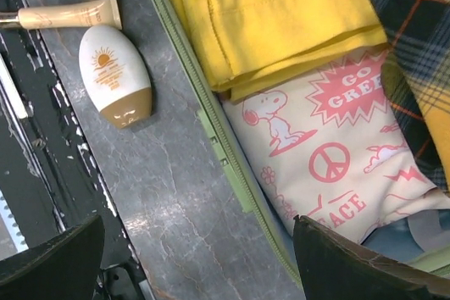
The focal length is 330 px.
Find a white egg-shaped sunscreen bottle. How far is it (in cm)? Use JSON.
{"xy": [112, 67], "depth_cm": 30.5}
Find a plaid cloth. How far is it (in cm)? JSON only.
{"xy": [425, 14], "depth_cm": 17.2}
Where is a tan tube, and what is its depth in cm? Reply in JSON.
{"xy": [98, 12], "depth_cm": 30.9}
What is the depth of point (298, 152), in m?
0.246
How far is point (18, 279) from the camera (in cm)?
8.0
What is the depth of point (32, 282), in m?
0.086
